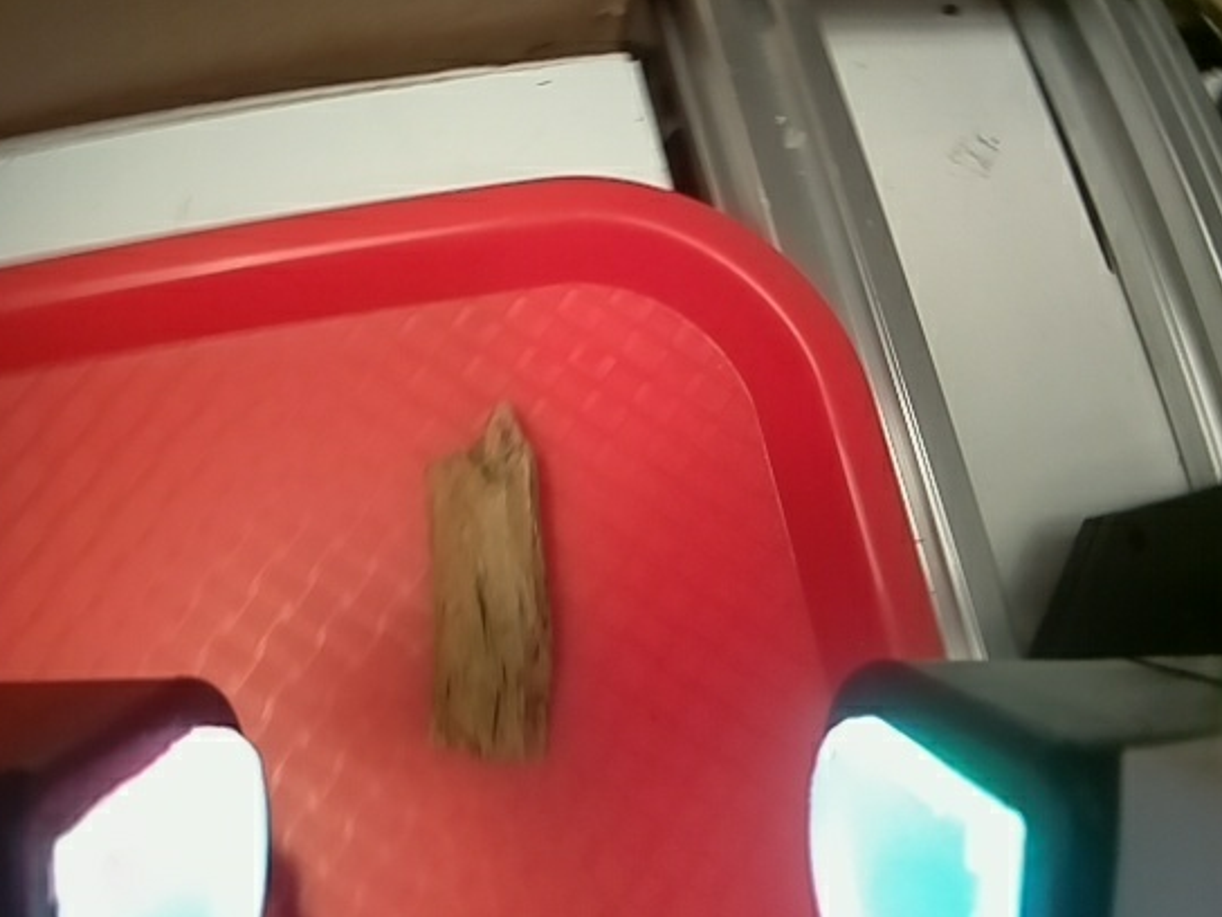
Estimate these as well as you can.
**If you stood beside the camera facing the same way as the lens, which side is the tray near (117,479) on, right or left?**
left

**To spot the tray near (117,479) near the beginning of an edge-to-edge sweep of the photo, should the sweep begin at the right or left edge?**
left

